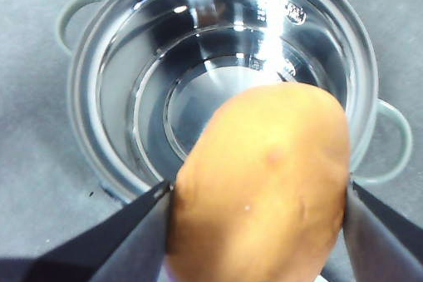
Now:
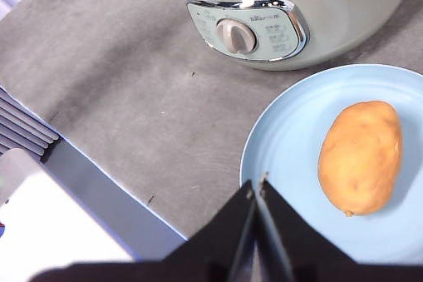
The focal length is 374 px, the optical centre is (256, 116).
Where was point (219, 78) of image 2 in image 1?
hidden
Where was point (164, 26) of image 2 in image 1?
[57, 103]
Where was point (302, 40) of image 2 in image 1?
hidden
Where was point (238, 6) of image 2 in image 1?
hidden
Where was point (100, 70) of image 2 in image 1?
out of view
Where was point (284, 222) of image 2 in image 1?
on the gripper
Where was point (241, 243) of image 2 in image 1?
on the gripper
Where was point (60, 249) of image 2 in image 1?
out of view
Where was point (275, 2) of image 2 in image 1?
hidden
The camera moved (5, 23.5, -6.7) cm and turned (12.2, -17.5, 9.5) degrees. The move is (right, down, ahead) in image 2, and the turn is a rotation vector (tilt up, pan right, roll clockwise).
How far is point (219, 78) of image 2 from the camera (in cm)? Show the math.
In image 1: hidden, so can't triangulate
Depth by eye ≈ 44.5 cm
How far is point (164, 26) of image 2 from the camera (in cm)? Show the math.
In image 1: (57, 103)
Lens distortion: small
Without the rotation = (57, 103) rotated by (-12.2, 17.5, -9.5) degrees = (191, 202)
Shift in y = 202 - 26 = 176 px
Pixels from centre = 202 - 116 = 86 px
Depth = (focal length × move down - pixels from centre × move ahead) / shift = (374 × 23.5 - 86 × (-6.7)) / 176 = (8789 - (-576.2)) / 176 = 9365.2 / 176 = 53.2 cm
